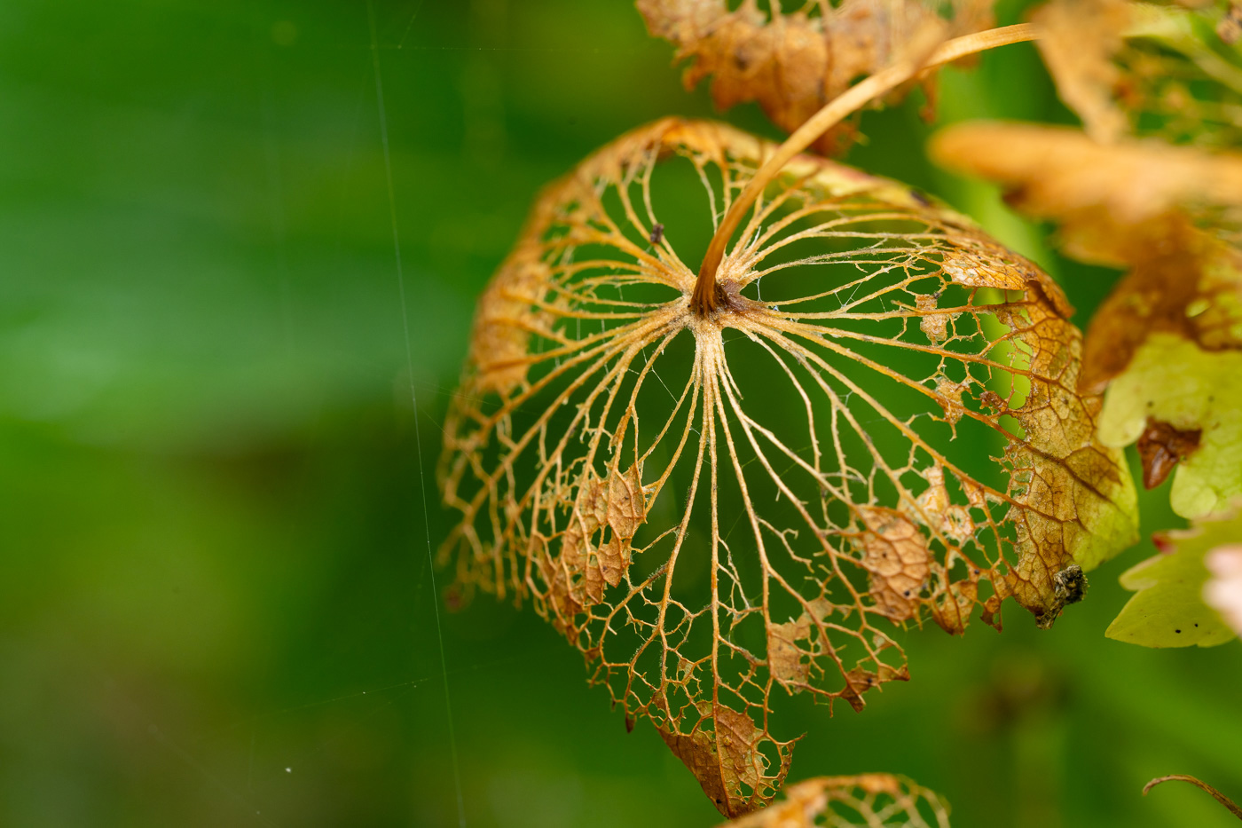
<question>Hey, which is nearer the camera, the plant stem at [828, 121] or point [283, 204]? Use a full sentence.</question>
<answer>Looking at the plant stem at [828, 121] and point [283, 204], what sits nearer the lens is the plant stem at [828, 121].</answer>
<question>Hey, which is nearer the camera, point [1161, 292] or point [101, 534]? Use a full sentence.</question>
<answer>Looking at point [1161, 292] and point [101, 534], what sits nearer the lens is point [1161, 292].</answer>
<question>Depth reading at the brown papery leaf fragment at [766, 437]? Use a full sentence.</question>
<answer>The photo places the brown papery leaf fragment at [766, 437] at a depth of 1.6 inches.</answer>
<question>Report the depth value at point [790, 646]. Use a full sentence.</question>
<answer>Point [790, 646] has a depth from the camera of 1.4 inches.</answer>
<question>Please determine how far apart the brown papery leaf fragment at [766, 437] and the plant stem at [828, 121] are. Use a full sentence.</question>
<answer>A string stretched from the brown papery leaf fragment at [766, 437] to the plant stem at [828, 121] would measure 0.5 inches.</answer>
